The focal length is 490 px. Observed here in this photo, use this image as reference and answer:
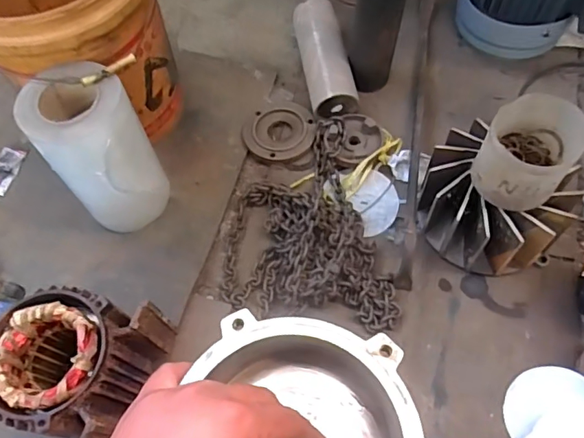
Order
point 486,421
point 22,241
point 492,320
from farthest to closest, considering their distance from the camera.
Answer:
point 22,241 > point 492,320 > point 486,421

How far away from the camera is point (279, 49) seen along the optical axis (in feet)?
3.39

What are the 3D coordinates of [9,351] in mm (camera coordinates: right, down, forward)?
(-321, 152, 562)

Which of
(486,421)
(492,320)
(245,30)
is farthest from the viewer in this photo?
(245,30)

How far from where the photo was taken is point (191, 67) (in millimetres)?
997

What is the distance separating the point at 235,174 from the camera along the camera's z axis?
34.72 inches

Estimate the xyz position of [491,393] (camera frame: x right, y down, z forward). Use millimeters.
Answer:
(283, 248, 699)

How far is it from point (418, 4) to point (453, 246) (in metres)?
0.58

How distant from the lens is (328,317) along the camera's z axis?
0.75 meters

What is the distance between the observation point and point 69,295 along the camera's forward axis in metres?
0.58

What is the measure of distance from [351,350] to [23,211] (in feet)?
2.45

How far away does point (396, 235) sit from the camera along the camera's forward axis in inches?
30.66

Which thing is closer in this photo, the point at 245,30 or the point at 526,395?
the point at 526,395

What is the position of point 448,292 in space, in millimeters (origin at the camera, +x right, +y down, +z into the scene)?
(243, 115, 766)

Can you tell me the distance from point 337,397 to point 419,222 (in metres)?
0.51

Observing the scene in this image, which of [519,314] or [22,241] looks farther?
[22,241]

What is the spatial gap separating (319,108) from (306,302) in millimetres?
350

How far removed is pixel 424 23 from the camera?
1.02m

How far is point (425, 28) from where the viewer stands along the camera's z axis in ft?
3.33

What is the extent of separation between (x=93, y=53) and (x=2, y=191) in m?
0.36

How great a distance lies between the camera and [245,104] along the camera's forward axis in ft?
3.08

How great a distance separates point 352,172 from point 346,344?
0.56 metres

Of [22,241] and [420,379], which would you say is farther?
[22,241]
